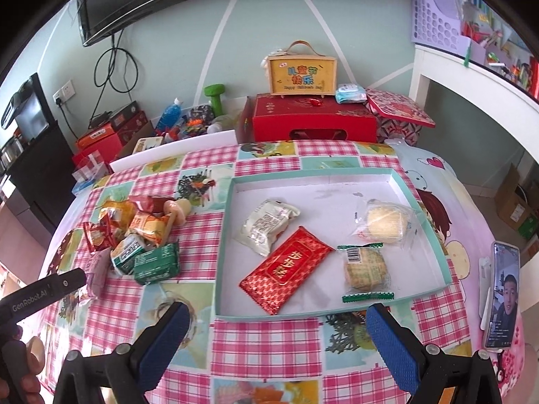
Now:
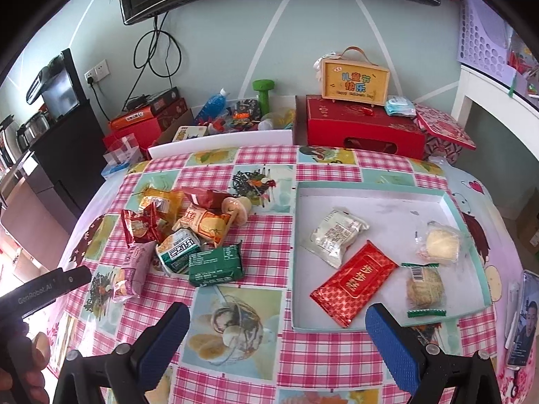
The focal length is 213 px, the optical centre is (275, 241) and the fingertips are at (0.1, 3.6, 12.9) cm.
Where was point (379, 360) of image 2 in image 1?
[316, 350]
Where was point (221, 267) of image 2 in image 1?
[159, 264]
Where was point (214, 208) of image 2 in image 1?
[158, 212]
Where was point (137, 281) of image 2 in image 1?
[96, 285]
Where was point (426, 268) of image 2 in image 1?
[365, 248]
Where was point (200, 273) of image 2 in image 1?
[142, 272]
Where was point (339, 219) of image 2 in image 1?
[269, 208]
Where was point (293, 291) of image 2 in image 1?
[219, 282]
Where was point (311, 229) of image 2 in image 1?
[243, 221]
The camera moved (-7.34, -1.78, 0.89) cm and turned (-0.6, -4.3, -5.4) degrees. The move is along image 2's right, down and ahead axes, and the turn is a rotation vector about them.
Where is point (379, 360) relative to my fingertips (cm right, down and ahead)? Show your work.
Match in image 1: (316, 350)
Lens distortion: too large to triangulate
Depth by eye: about 20.0 cm
Right of the camera: about 12.2 cm
Down from the camera: about 14.0 cm
Offset = (right, down, depth) - fingertips = (12.2, 14.0, 20.0) - (0.1, 3.6, 12.9) = (12.1, 10.4, 7.1) cm
If I closed now, would that point be between the fingertips? no
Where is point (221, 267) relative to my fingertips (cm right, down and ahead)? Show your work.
Match in image 1: (159, 264)
Lens distortion: too large to triangulate
Depth by eye: about 26.3 cm
Right of the camera: about -6.9 cm
Down from the camera: about 3.3 cm
Offset = (right, down, depth) - fingertips = (-6.9, 3.3, 26.3) - (0.1, 3.6, 12.9) = (-7.0, -0.3, 13.4) cm
If I closed now, would that point be between the fingertips? no
